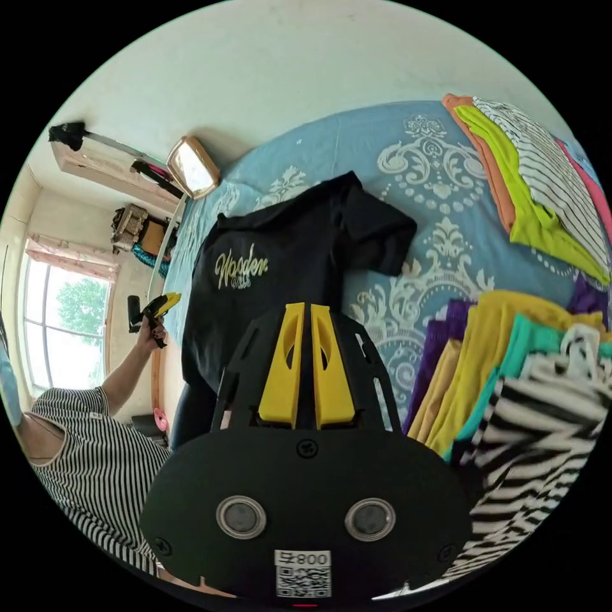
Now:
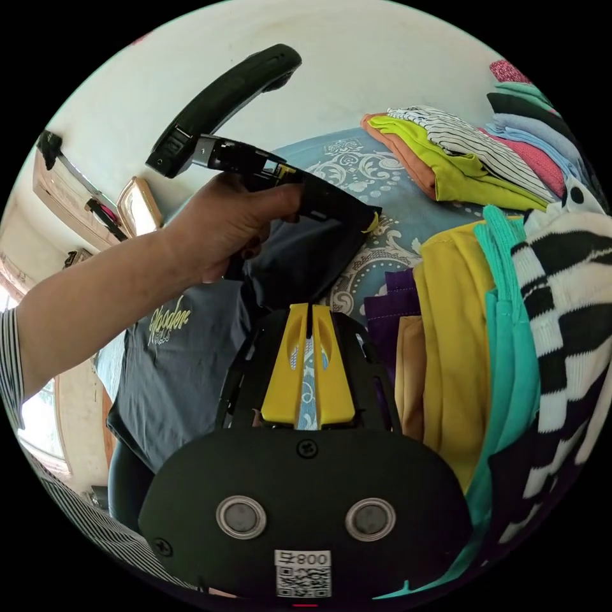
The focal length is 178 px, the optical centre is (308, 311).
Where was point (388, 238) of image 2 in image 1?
[460, 263]
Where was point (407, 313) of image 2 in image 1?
[455, 337]
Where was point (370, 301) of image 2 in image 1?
[432, 322]
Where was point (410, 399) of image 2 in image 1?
[437, 395]
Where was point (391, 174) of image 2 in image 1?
[475, 184]
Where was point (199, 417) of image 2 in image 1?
hidden
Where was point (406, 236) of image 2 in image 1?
[474, 264]
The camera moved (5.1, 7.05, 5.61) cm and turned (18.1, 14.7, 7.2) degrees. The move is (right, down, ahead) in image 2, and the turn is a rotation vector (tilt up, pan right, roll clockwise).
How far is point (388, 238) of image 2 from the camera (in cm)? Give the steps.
Match in image 1: (460, 263)
Lens distortion: too large to triangulate
Estimated depth ≈ 19.7 cm
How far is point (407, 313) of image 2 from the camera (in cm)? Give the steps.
Match in image 1: (455, 337)
Lens distortion: too large to triangulate
Estimated depth ≈ 14.2 cm
